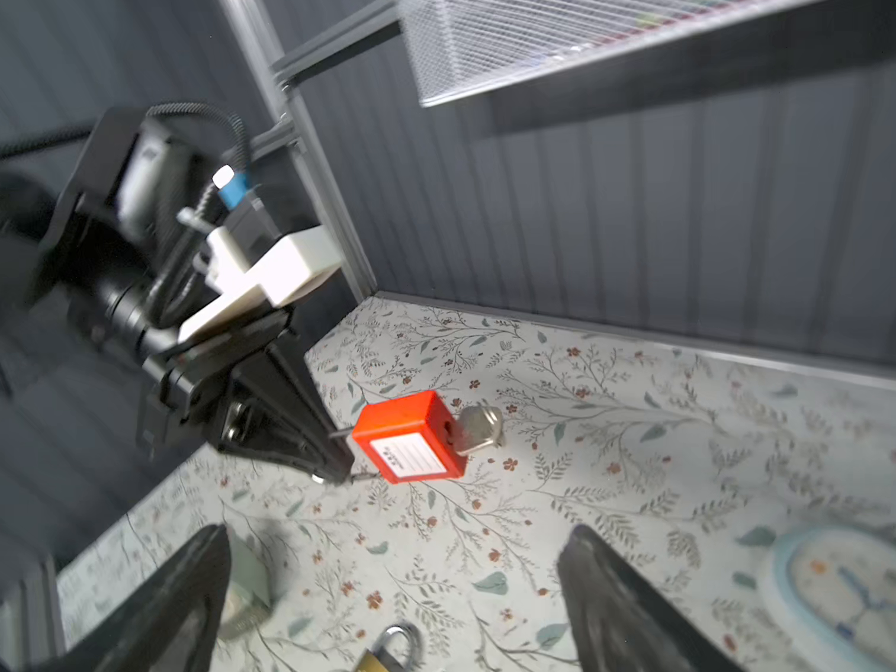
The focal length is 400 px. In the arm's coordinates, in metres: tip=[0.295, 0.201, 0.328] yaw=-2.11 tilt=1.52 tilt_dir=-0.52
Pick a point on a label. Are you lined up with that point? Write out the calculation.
Label: at (407, 453)
Spot straight below the gripper: below the picture
Error right in the picture: about -0.013 m
Error up in the picture: about 0.078 m
Picture right, in the arm's axes = (cos(yaw), sin(yaw)) = (cos(-2.11), sin(-2.11)) = (-0.513, -0.858)
Picture up, in the arm's axes = (-sin(yaw), cos(yaw)) = (0.858, -0.513)
Move = error right * picture right + error up * picture up = -0.013 * (-0.513, -0.858) + 0.078 * (0.858, -0.513) = (0.074, -0.029) m
New position = tip + move = (0.295, 0.201) + (0.074, -0.029) = (0.369, 0.172) m
Distance to move = sqrt(0.074^2 + (-0.029)^2) = 0.079 m
Lined up (within 0.02 m)? 0.079 >= 0.02, so no
